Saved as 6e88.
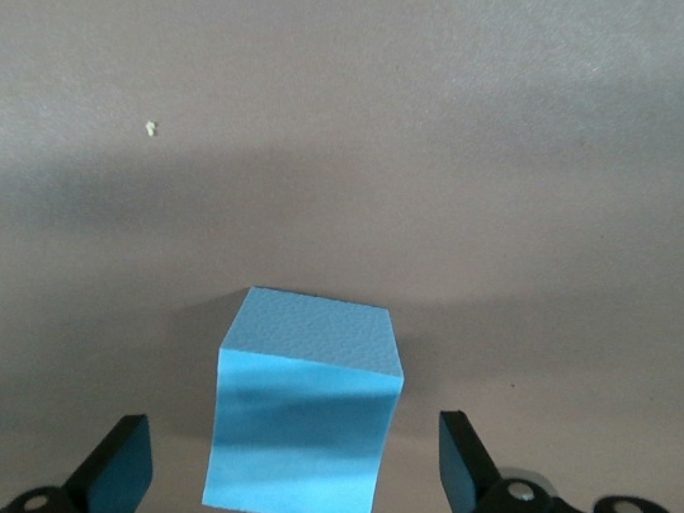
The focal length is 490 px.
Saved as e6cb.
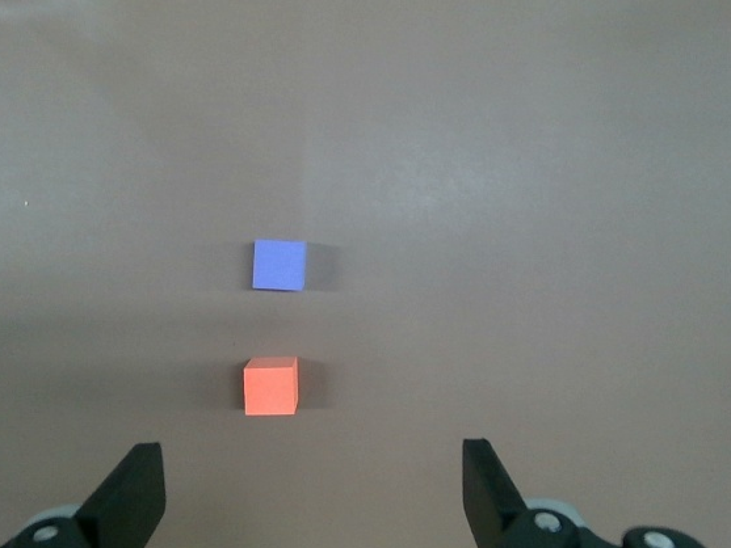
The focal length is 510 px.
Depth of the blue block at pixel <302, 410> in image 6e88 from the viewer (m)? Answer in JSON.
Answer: {"estimate_m": 0.157}
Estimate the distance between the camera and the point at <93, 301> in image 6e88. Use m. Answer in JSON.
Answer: {"estimate_m": 0.214}
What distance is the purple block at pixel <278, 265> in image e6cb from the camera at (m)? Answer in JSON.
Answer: {"estimate_m": 0.624}
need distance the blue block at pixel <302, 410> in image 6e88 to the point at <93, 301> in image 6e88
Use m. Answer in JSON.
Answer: {"estimate_m": 0.117}
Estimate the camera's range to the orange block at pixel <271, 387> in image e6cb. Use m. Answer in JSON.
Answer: {"estimate_m": 0.640}
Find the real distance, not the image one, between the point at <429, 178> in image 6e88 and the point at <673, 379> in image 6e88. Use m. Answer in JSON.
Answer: {"estimate_m": 0.146}
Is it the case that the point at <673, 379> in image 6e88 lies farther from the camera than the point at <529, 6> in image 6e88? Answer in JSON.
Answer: {"estimate": true}
